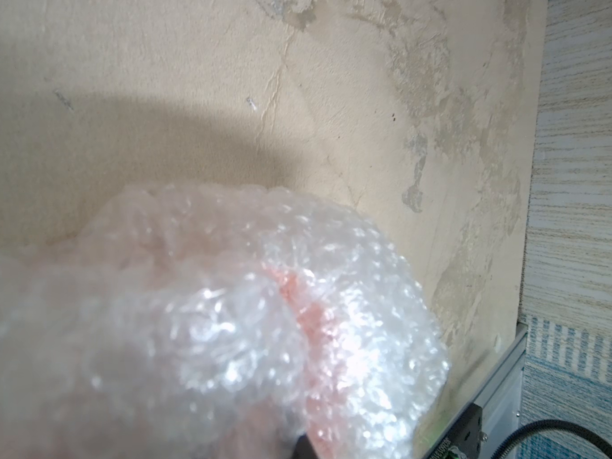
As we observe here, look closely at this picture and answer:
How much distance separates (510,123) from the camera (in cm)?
38.4

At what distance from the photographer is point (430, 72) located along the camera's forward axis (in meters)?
0.245

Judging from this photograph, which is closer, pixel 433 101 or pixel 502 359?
pixel 433 101

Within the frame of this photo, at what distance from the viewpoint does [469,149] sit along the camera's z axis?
1.045ft

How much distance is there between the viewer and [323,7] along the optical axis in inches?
6.22

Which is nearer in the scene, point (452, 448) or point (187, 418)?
point (187, 418)

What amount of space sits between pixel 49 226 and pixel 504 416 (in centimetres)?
66.8

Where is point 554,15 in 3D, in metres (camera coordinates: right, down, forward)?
(0.321, -0.266, 0.467)

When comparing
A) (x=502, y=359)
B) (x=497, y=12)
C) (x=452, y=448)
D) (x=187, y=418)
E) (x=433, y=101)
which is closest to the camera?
(x=187, y=418)

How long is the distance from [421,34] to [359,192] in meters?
0.118

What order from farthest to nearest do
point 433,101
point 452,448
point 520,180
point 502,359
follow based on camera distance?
point 502,359, point 520,180, point 452,448, point 433,101

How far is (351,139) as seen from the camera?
7.51 inches

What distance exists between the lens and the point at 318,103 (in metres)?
0.165

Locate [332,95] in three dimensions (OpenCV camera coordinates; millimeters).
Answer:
(13, -70, 172)

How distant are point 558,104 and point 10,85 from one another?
2.018 ft

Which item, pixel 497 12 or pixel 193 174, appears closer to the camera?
pixel 193 174

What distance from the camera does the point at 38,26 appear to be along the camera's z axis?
7.5cm

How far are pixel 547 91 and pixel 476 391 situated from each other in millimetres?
402

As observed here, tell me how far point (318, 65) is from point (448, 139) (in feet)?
0.545

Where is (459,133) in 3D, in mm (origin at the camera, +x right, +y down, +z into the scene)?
(131, -81, 297)

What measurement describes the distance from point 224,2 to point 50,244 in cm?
11.0

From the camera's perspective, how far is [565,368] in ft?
1.836

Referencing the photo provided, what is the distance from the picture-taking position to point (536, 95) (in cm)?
43.4
